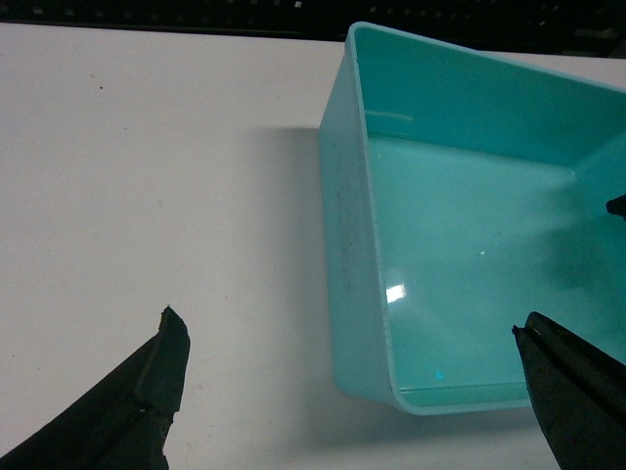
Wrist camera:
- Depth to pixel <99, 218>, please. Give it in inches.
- approx. 10.4 inches
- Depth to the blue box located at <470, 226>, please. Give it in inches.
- approx. 13.9 inches
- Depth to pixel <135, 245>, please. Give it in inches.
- approx. 10.4 inches
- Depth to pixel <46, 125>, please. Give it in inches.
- approx. 11.0 inches
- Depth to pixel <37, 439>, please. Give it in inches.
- approx. 2.4 inches
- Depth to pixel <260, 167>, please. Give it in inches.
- approx. 12.3 inches
